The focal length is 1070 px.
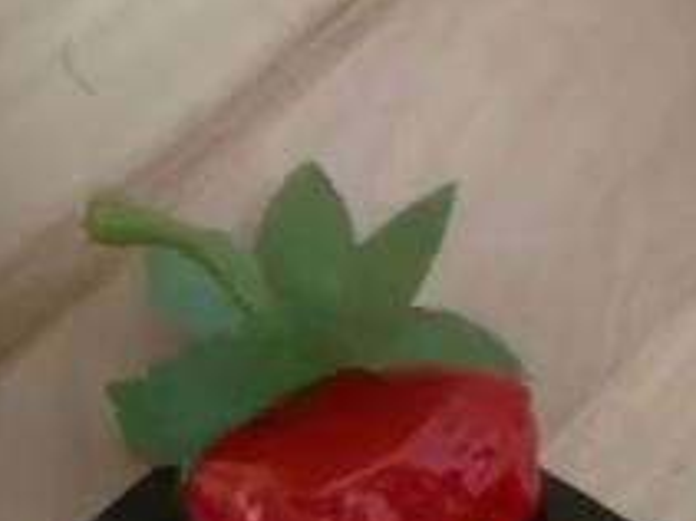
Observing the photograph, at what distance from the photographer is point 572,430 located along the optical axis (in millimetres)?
118

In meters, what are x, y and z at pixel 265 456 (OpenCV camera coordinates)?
(-0.007, 0.017, 0.089)

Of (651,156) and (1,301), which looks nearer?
(1,301)

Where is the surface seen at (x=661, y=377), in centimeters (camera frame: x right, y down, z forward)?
(3.4, 1.3, 12.2)

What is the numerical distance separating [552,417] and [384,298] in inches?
0.98

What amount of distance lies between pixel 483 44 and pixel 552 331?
0.104 feet

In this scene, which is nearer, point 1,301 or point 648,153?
point 1,301

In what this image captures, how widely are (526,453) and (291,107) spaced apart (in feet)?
0.14

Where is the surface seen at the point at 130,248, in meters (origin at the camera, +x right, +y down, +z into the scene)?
(-0.022, -0.001, 0.105)

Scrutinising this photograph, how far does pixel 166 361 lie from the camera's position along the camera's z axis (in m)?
0.10

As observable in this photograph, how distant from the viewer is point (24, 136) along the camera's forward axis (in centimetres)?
10.3

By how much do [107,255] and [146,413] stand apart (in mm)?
16

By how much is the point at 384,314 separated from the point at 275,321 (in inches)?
0.44

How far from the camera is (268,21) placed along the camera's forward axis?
4.39 inches

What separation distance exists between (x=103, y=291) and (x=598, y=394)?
5.5cm

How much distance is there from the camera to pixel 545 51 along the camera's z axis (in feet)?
0.40

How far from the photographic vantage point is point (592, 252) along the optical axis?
12.1 centimetres

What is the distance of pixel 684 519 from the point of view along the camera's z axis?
0.12 meters

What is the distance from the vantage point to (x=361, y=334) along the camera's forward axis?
4.05 inches

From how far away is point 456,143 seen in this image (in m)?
0.12
